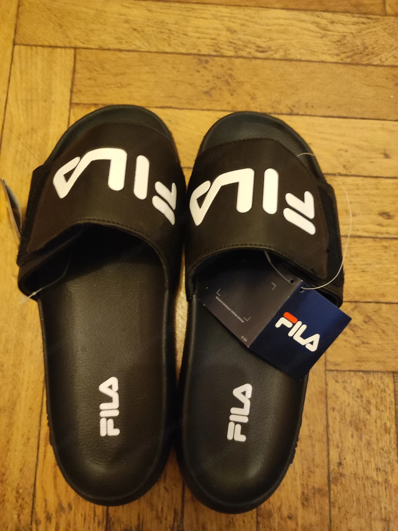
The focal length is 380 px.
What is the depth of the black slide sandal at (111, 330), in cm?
24.7
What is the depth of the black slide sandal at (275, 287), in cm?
25.5
